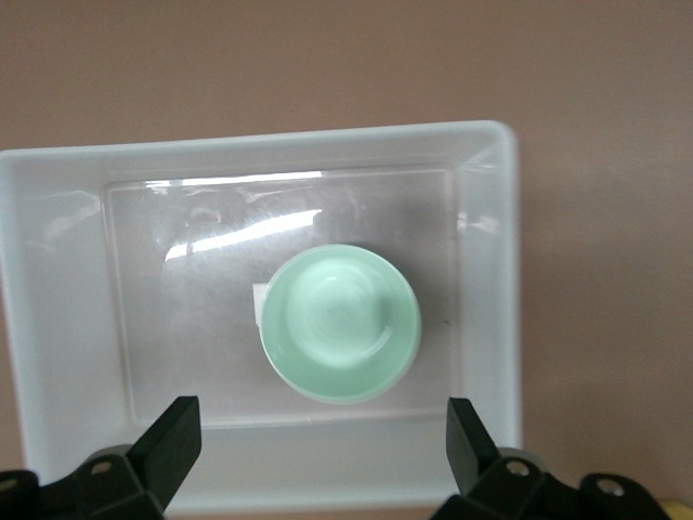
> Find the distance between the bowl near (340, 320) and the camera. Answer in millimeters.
Maybe 356 millimeters.
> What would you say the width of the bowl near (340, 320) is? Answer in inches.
Something like 5.0 inches.
